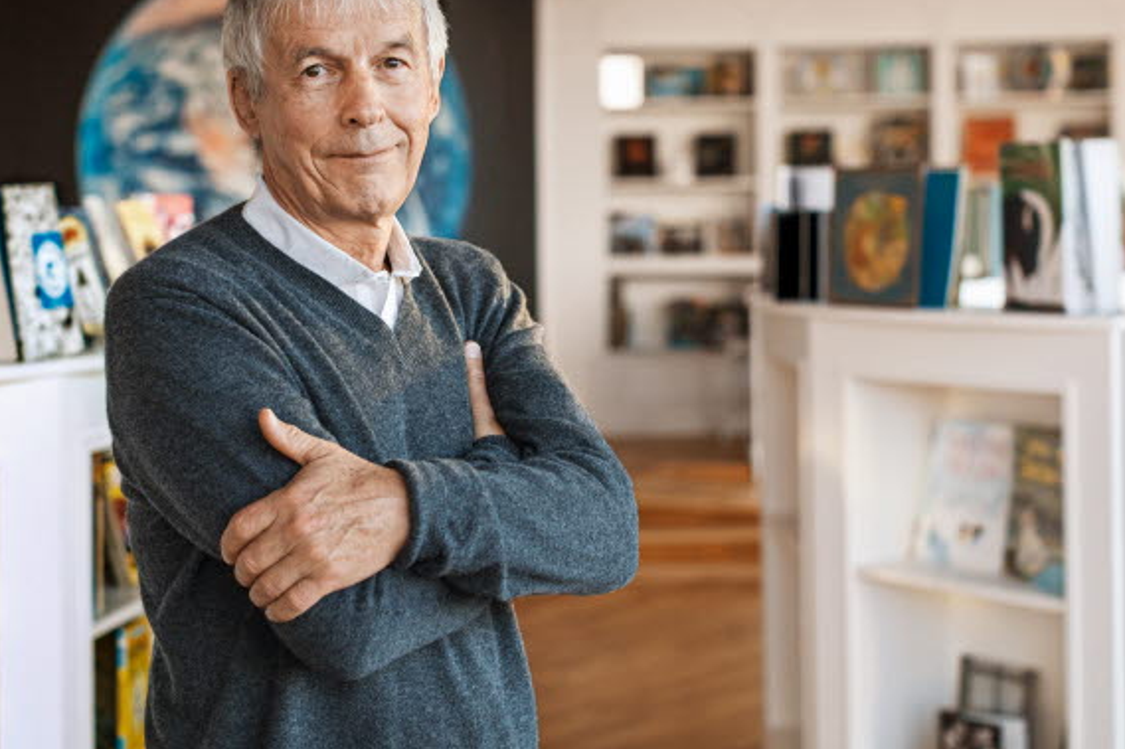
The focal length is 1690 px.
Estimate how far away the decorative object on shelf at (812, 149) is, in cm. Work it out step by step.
Edges: (784, 147), (833, 147)
Actual span: about 28.8 cm
Apparent span = 833 - 784 = 49 px
Depth = focal length * actual span / apparent span = 1690 * 28.8 / 49 = 993.3 cm
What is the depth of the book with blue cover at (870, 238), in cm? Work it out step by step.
Edges: (875, 169), (875, 306)
Actual span: about 27.8 cm
Apparent span = 306 - 169 = 137 px
Depth = focal length * actual span / apparent span = 1690 * 27.8 / 137 = 342.9 cm
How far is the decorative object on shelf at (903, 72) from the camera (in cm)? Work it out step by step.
Edges: (872, 72), (927, 72)
Actual span: about 31.2 cm
Apparent span = 927 - 872 = 55 px
Depth = focal length * actual span / apparent span = 1690 * 31.2 / 55 = 958.7 cm
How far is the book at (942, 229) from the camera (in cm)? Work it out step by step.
Edges: (945, 168), (936, 309)
Actual span: about 27.6 cm
Apparent span = sqrt((945 - 936)^2 + (309 - 168)^2) = 141 px
Depth = focal length * actual span / apparent span = 1690 * 27.6 / 141 = 330.8 cm
